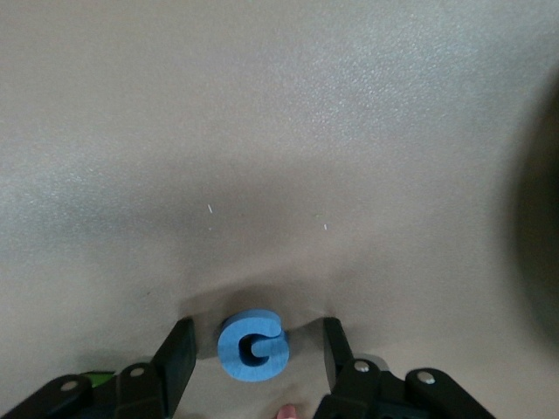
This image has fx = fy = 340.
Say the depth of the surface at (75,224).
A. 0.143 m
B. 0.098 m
A

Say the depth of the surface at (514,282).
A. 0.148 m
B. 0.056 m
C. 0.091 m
A

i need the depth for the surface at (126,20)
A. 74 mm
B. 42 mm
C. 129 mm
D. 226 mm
C

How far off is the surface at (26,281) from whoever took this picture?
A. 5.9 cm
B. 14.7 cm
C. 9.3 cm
B

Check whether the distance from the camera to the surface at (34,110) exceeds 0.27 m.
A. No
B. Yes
A

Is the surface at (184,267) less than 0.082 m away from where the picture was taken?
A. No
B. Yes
A

